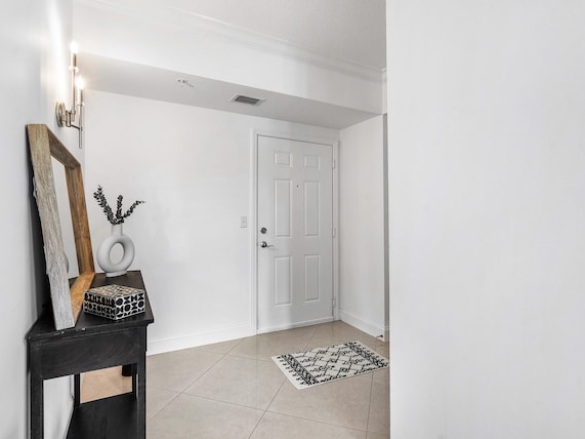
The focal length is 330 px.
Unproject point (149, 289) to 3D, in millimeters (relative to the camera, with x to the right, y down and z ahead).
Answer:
(-1242, 609, 2894)

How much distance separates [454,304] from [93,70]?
8.71ft

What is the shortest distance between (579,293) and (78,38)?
9.24 ft

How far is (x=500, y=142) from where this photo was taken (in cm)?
111

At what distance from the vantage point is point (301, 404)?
83.9 inches

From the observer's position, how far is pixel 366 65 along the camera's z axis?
306 cm

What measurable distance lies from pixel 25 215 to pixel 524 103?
1589 mm

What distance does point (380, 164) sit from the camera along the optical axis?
3.33 m

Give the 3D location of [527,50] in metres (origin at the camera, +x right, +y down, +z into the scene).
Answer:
(0.74, -0.53, 1.04)

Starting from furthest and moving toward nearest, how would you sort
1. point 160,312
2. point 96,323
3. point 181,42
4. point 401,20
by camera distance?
point 160,312 > point 181,42 > point 401,20 > point 96,323

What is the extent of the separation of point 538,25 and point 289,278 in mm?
2948

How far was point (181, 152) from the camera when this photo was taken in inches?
119

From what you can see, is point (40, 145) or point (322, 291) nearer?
point (40, 145)

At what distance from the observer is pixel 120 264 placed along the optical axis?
1.94 metres

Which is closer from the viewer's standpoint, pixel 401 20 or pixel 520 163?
pixel 520 163

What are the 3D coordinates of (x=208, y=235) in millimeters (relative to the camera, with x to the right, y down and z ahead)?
(-792, 151, 3146)

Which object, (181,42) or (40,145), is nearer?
(40,145)

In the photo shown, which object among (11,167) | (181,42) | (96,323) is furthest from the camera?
(181,42)

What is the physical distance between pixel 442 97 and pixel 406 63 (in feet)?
0.87

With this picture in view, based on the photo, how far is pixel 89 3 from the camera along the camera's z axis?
84.7 inches

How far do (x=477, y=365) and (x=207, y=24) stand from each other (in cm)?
261

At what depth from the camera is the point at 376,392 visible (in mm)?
2265

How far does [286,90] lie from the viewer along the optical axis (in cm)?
277
